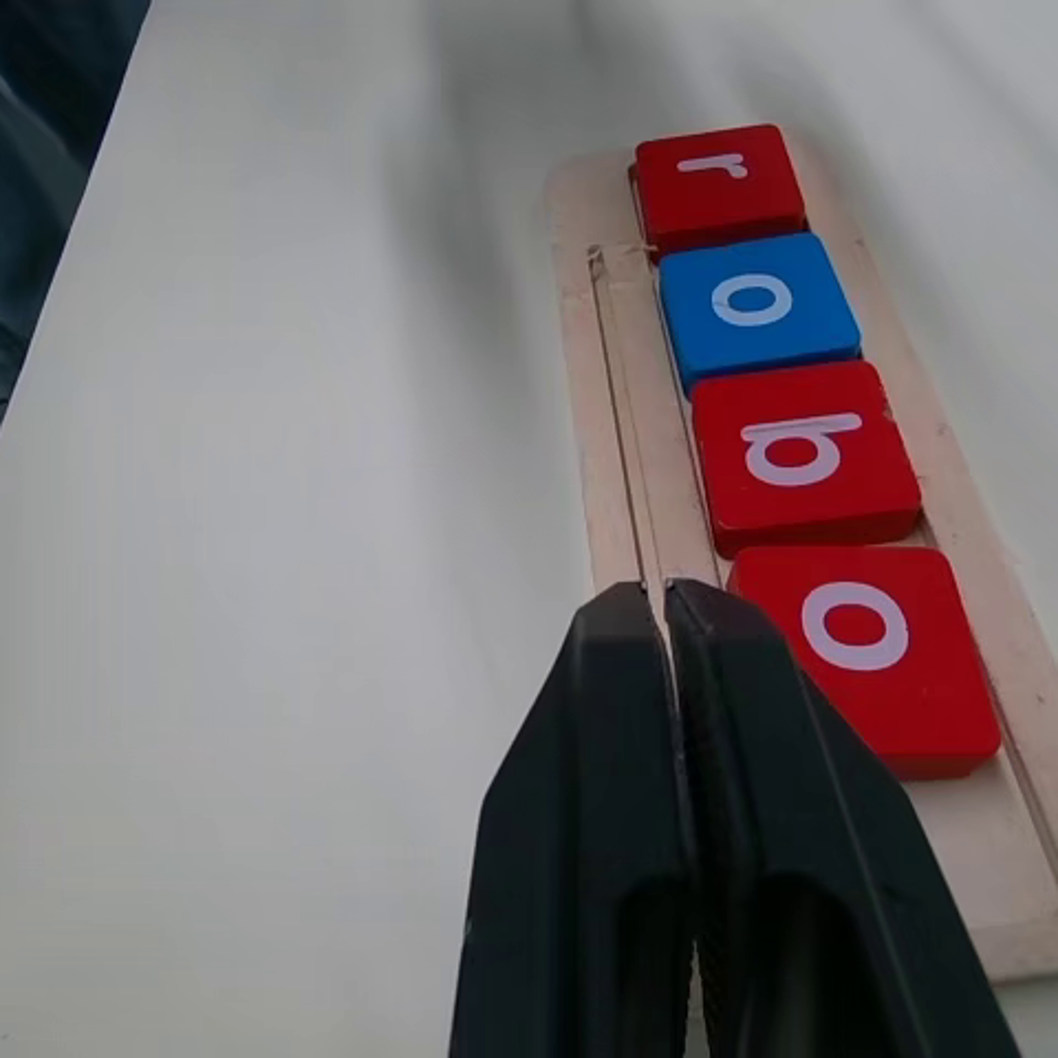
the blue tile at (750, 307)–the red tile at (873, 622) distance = 6 centimetres
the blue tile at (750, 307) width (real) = 3 centimetres
